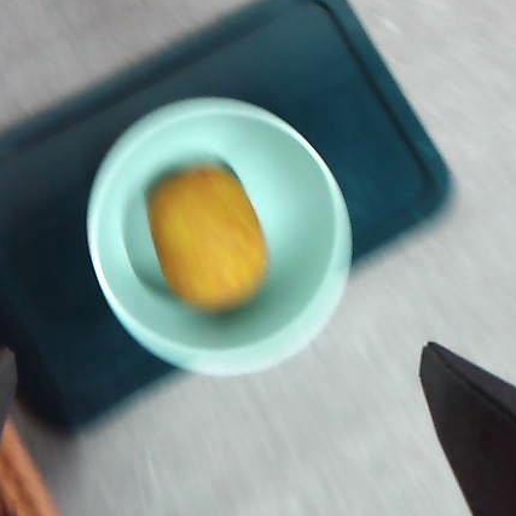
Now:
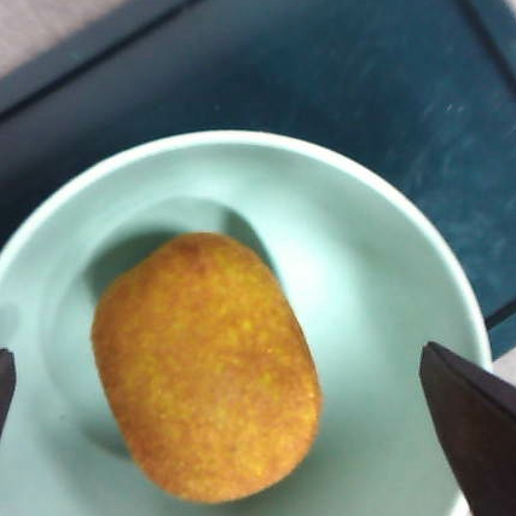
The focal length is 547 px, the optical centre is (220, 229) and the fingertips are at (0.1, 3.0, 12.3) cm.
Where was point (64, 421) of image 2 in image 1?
[131, 266]
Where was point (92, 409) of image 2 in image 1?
[146, 261]
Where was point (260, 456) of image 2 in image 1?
[233, 274]
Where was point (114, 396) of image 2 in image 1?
[161, 243]
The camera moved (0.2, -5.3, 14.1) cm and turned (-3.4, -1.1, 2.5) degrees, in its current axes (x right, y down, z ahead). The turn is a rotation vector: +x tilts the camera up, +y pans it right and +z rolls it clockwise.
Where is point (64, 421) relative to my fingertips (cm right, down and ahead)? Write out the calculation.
In image 1: (131, 266)
Lens distortion: small
Without the rotation = (131, 266) rotated by (3.4, 1.1, -2.5) degrees = (143, 237)
Parallax in y = 237 - 421 = -184 px
Pixels from centre = 237 - 229 = 8 px
Depth = (focal length * move down - pixels from centre * move ahead) / parallax = (547 * (-5.3) - 8 * 14.1) / (-184) = (-2899.1 - 112.8) / (-184) = -3011.9 / (-184) = 16.4 cm
Right of the camera = (x - centre x) * depth / focal length = (64 - 220) * 16.4 / 547 = -4.7 cm
Down from the camera = (y - centre y) * depth / focal length = (421 - 229) * 16.4 / 547 = 5.8 cm
Offset = (right, down, depth) - fingertips = (-4.7, 5.8, 16.4) - (0.1, 3.0, 12.3) = (-4.8, 2.8, 4.1) cm
Between the fingers? no
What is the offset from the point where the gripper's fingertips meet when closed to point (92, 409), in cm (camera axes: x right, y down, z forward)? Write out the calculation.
In image 1: (146, 261)
Lens distortion: small
Without the rotation = (146, 261) rotated by (3.4, 1.1, -2.5) degrees = (158, 231)
Parallax in y = 231 - 409 = -178 px
Pixels from centre = 231 - 229 = 2 px
Depth = (focal length * move down - pixels from centre * move ahead) / parallax = (547 * (-5.3) - 2 * 14.1) / (-178) = (-2899.1 - 28.2) / (-178) = -2927.3 / (-178) = 16.4 cm
Right of the camera = (x - centre x) * depth / focal length = (92 - 220) * 16.4 / 547 = -3.8 cm
Down from the camera = (y - centre y) * depth / focal length = (409 - 229) * 16.4 / 547 = 5.4 cm
Offset = (right, down, depth) - fingertips = (-3.8, 5.4, 16.4) - (0.1, 3.0, 12.3) = (-3.9, 2.4, 4.1) cm
Between the fingers? no
